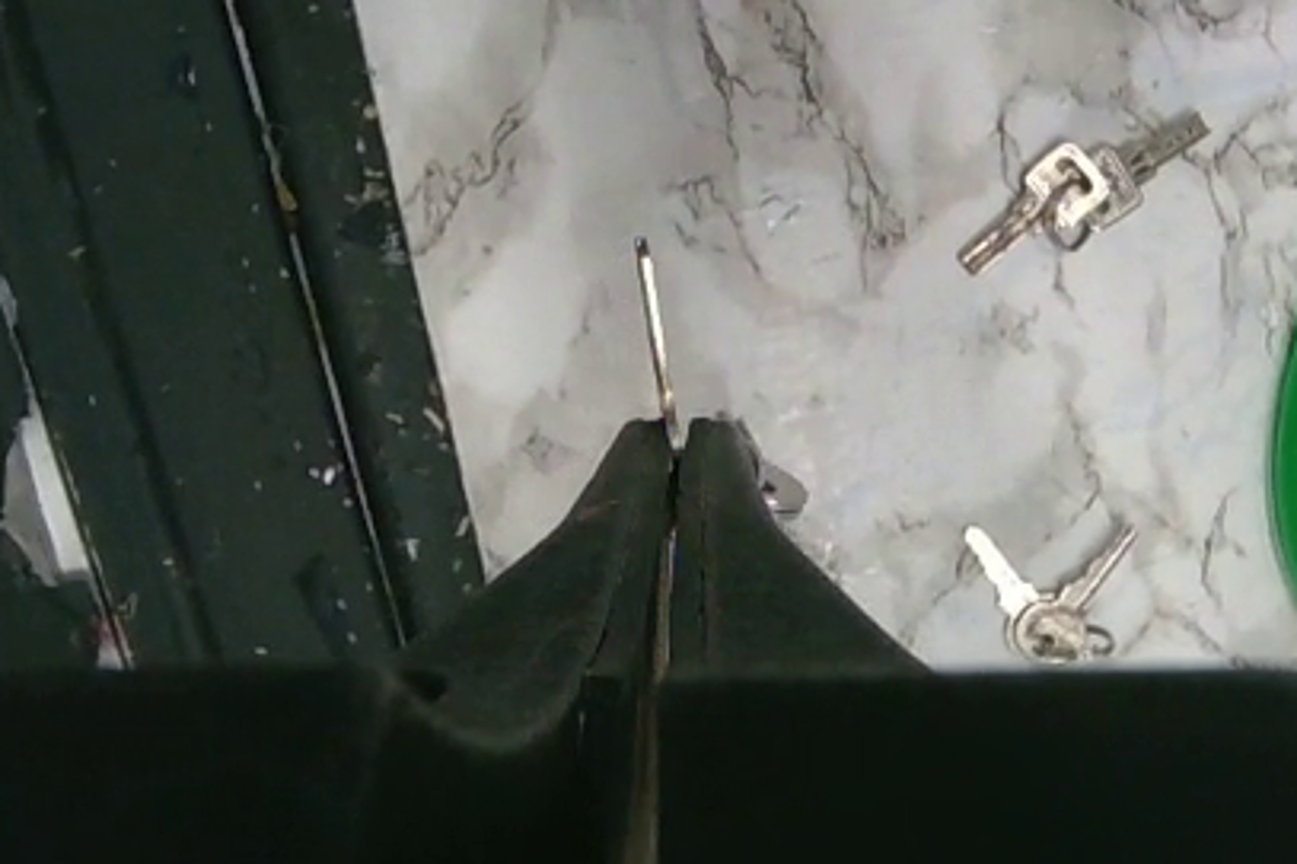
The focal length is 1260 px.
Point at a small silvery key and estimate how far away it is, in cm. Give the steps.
Position in the image: (1078, 192)
Opposite edges: (961, 264), (1198, 113)
Size in pixels = √((1198 − 961)² + (264 − 113)²) = 281 px
Real size ≈ 7.3 cm
Distance from the camera = focal length × real size / size in pixels = 1260 × 7.3 / 281 = 32.7 cm
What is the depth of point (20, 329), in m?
0.277
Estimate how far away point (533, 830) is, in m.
0.049
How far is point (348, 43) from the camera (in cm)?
28.5
